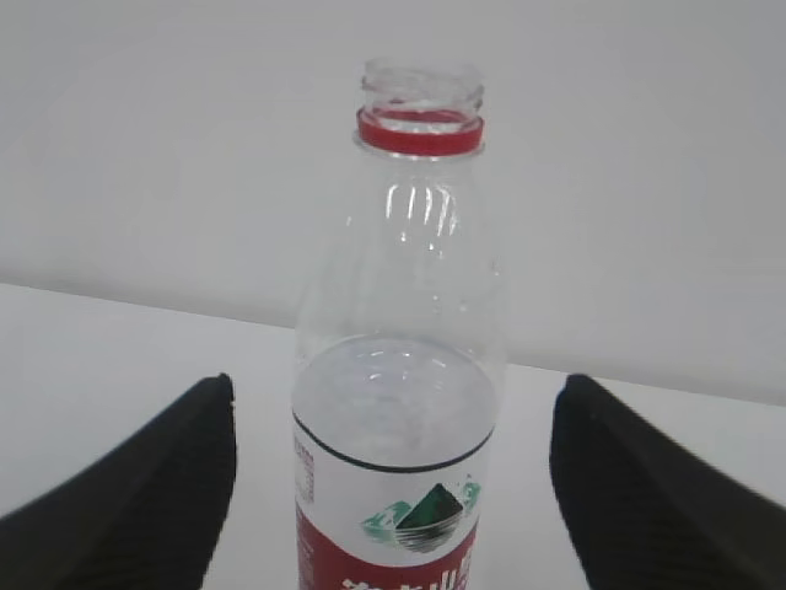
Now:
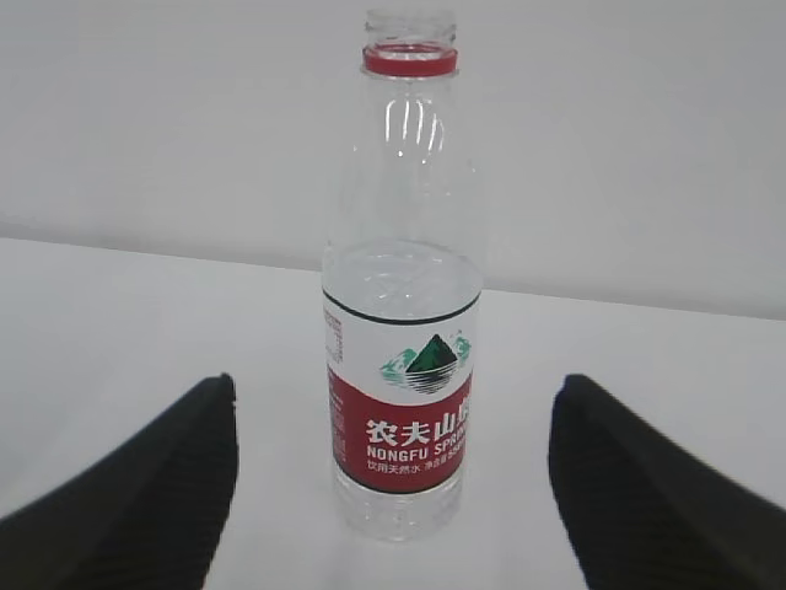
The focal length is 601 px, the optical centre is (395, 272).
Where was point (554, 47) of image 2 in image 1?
[573, 97]
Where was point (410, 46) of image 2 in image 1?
[421, 113]
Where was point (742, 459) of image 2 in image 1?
out of view
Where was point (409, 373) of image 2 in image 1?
[400, 529]
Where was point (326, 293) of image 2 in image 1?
[297, 418]
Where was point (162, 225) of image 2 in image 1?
[125, 268]
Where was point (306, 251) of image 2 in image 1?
[285, 304]
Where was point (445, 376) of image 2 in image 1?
[446, 531]
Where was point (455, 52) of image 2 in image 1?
[480, 122]
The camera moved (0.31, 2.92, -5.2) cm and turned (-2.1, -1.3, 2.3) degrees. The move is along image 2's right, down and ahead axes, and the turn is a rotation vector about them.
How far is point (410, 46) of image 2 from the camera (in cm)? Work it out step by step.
Same point in image 1: (421, 113)
Lens distortion: small
Corrected for the turn = (421, 113) rotated by (2.1, 1.3, -2.3) degrees = (428, 88)
Parallax in y = 88 - 46 = 42 px
Pixels from centre = 88 - 272 = -184 px
Depth = (focal length * move down - pixels from centre * move ahead) / parallax = (601 * 2.92 - (-184) * (-5.2)) / 42 = (1754.92 - 956.8) / 42 = 798.12 / 42 = 19.0 cm
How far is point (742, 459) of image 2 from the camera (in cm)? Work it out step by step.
Same point in image 1: out of view, so can't triangulate
Depth by eye ≈ 33.0 cm
